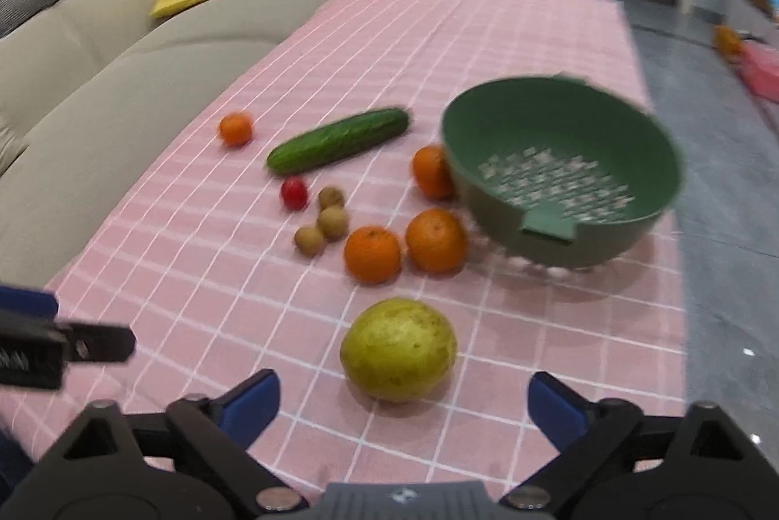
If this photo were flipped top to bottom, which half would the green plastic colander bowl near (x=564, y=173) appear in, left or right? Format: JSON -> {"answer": "right"}
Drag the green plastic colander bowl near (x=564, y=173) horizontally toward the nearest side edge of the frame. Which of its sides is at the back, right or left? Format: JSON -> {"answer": "left"}
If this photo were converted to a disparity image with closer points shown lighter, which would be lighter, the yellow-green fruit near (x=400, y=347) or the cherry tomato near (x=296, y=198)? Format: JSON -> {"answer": "the yellow-green fruit"}
